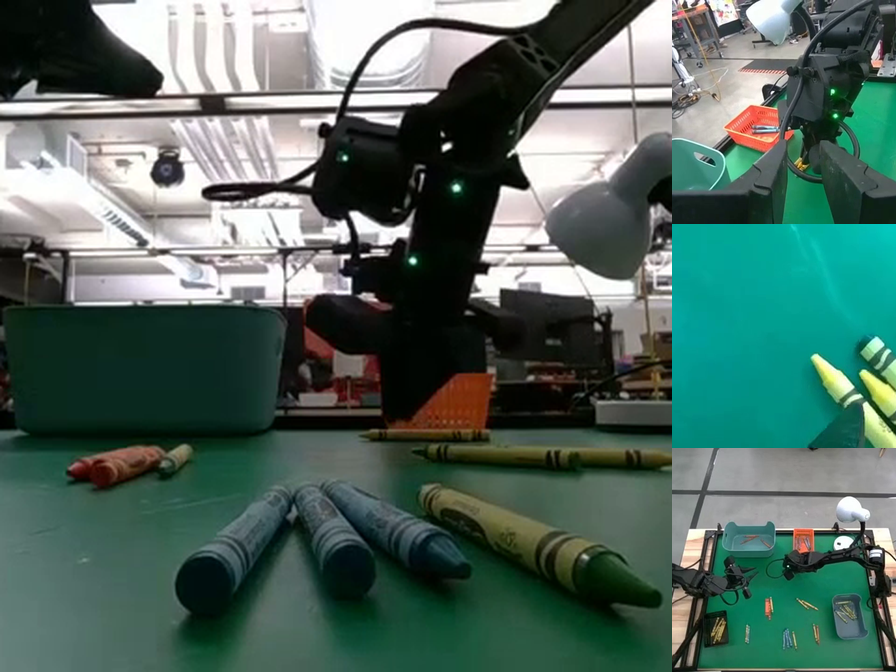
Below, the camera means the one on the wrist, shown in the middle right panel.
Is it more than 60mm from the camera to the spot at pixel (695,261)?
yes
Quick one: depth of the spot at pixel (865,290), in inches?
Estimated at 5.2in.
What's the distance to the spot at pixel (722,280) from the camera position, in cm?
The depth is 14.0cm.
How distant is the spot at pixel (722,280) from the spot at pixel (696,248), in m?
Just about 0.016m.
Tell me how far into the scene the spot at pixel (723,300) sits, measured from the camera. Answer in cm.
That's 13.8cm.
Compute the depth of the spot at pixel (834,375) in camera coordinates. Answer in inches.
About 4.8in.
